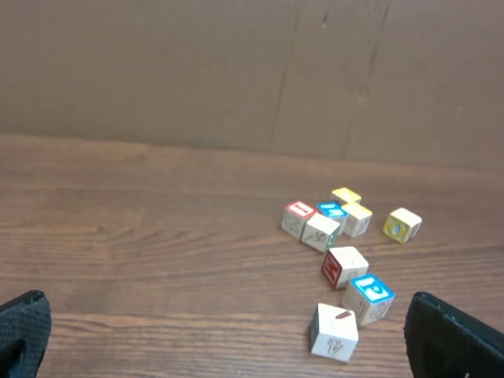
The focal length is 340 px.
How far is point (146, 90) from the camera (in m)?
0.570
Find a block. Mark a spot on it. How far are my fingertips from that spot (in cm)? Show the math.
Where the fingertips would meet: at (220, 310), depth ≈ 9.5 cm
Block: at (370, 295), depth ≈ 29.9 cm
Forward = object depth - fingertip depth = 29.9 - 9.5 = 20.4 cm
Right of the fingertips ≈ 13.0 cm
Down from the fingertips ≈ 5.9 cm
Total distance = √(forward² + right² + down²) = √(20.4² + 13.0² + 5.9²) = 24.9 cm
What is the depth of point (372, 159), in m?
0.663
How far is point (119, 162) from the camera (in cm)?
52.8
